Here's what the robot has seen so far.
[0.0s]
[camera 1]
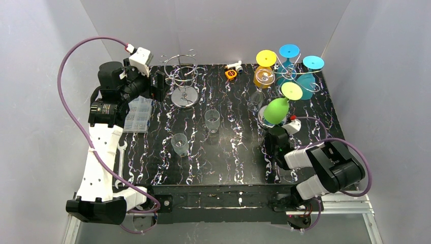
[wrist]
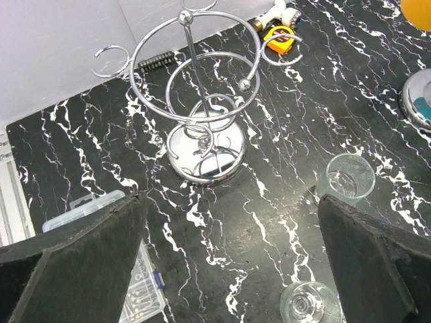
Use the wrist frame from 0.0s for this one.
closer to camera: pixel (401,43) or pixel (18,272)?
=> Pretty sure it's pixel (18,272).
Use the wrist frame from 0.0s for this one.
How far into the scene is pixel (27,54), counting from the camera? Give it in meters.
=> I'd say 0.516 m.
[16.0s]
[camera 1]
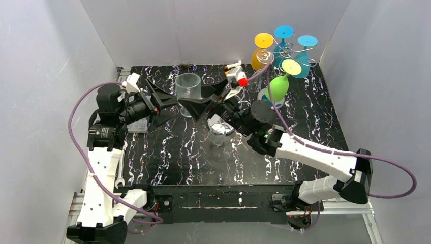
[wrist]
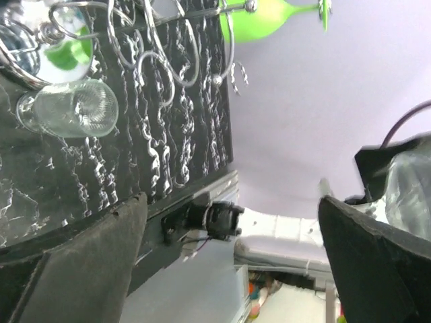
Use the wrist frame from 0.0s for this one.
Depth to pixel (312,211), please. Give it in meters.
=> Maybe 0.488 m.
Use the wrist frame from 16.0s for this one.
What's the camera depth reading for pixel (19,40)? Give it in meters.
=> Roughly 0.372 m.
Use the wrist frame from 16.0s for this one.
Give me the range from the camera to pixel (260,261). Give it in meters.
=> Approximately 0.962 m.
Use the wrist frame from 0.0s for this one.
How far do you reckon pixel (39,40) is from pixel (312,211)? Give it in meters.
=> Close to 0.543 m.
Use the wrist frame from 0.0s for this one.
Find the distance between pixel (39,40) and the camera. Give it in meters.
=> Roughly 0.503 m.
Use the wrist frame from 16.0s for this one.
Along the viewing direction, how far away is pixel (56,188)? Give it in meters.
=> Around 0.435 m.
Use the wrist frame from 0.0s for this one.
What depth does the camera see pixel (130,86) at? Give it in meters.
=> I'd estimate 0.619 m.
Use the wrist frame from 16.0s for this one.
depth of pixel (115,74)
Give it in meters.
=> 0.525 m or so.
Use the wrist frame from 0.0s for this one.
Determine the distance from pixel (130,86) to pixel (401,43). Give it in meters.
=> ~0.586 m
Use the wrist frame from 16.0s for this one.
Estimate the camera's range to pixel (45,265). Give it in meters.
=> Roughly 0.073 m.
